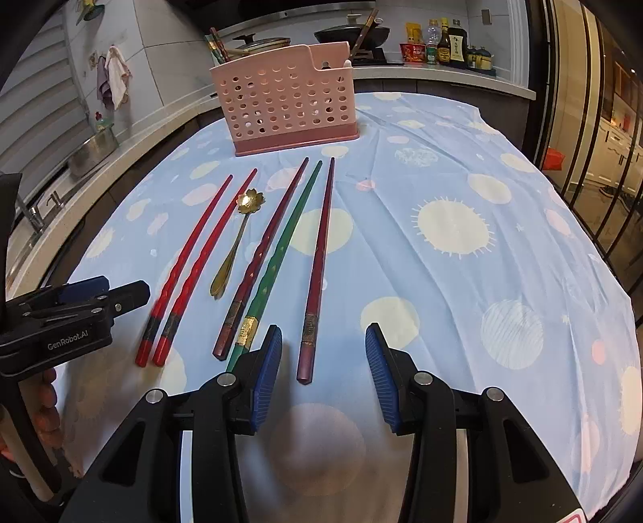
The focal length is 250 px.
closer to camera (the dark red chopstick near [320, 258] vs point [498, 138]): dark red chopstick near [320, 258]
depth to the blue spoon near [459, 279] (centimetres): Not in view.
distance camera to the maroon chopstick near [265, 250] (centimetres): 19
sensor-to-gold flower-bowl spoon near [237, 237] distance (centimetres): 20
distance from camera to point [316, 75] (centimetres): 24
distance between point [242, 292] and point [357, 174] (centimetres): 16
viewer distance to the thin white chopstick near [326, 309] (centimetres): Can't see any thin white chopstick.
distance from the pink perforated caddy near [289, 101] to point [121, 173] (centimetres): 48
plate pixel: Not visible.
